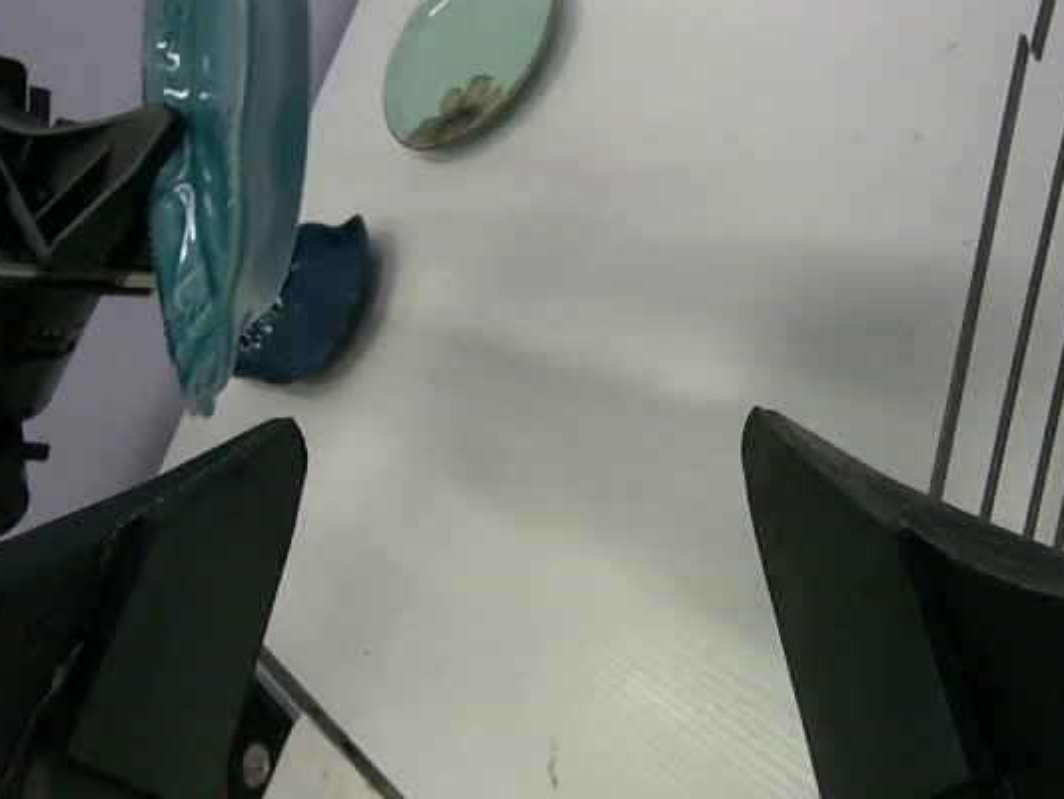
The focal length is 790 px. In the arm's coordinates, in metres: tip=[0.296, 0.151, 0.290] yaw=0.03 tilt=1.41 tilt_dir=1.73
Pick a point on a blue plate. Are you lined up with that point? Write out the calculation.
Blue plate: pixel (224, 14)
Spot straight below the gripper: (923, 600)
Gap right in the image ≈ -0.039 m
Gap up in the image ≈ 0.088 m
Image right, in the arm's axes = (cos(yaw), sin(yaw)) = (cos(0.03), sin(0.03)) = (1.000, 0.030)
Image up, in the arm's axes = (-sin(yaw), cos(yaw)) = (-0.030, 1.000)
Move = gap right · image right + gap up · image up = -0.039 · (1.000, 0.030) + 0.088 · (-0.030, 1.000) = (-0.042, 0.087) m
Goal = tip + move = (0.296, 0.151) + (-0.042, 0.087) = (0.254, 0.238) m
Distance to move = √((-0.042)² + 0.087²) = 0.097 m
Lined up (within 0.02 m)? 0.097 ≥ 0.02, so no
